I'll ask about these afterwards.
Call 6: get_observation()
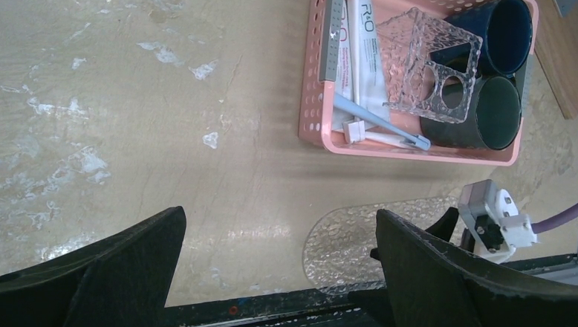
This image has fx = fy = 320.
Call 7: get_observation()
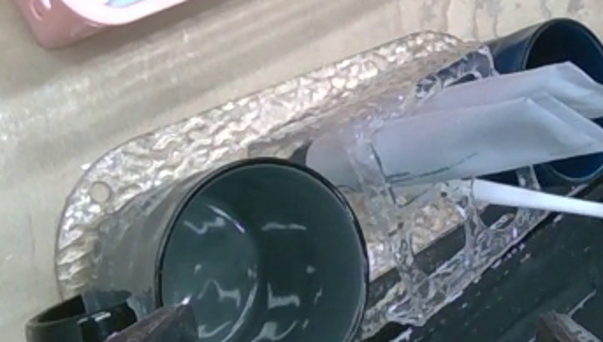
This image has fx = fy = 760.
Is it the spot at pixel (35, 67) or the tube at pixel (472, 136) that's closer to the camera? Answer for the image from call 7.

That would be the tube at pixel (472, 136).

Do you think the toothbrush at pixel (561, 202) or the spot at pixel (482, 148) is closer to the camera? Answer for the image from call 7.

Pretty sure it's the spot at pixel (482, 148).

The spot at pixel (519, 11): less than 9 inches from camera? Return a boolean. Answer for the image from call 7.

False

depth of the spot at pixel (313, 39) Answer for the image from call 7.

Close to 16.4 inches.

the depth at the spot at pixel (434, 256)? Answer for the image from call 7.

Around 13.4 inches.

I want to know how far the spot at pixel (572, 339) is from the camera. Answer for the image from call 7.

Estimated at 4.6 inches.

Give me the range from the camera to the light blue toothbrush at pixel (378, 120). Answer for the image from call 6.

Depth: 14.9 inches.

